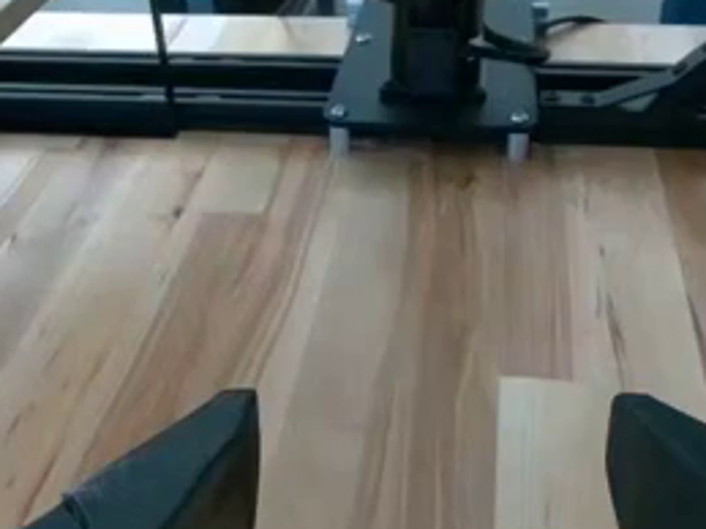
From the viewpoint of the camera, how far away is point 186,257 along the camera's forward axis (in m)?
0.48

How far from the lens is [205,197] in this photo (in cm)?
52.2

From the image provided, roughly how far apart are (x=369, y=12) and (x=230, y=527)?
613 millimetres

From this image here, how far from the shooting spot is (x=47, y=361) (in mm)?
417

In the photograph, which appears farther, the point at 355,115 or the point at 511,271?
the point at 355,115

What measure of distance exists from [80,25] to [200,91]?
0.530 feet

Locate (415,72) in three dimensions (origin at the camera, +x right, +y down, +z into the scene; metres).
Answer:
(0.039, -0.118, 0.548)

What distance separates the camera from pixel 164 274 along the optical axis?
46.5cm

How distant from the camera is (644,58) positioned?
627 millimetres

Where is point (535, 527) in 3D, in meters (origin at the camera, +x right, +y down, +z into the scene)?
(0.069, 0.099, 0.329)

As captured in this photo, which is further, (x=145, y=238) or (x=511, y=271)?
(x=145, y=238)

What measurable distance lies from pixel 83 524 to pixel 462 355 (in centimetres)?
34.5

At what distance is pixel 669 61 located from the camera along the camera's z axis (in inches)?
24.40

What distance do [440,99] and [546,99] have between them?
6.7cm

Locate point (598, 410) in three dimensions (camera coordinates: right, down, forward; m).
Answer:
(0.105, 0.063, 0.374)

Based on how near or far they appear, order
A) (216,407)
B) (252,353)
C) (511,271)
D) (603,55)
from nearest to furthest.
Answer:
(216,407) < (252,353) < (511,271) < (603,55)

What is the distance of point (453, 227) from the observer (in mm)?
487

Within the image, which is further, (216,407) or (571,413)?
(571,413)

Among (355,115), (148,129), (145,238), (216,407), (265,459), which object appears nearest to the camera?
(216,407)

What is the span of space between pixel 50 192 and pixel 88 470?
227mm

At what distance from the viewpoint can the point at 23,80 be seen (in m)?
0.64

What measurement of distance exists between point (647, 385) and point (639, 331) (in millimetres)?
36

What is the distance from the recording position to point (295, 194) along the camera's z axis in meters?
0.52
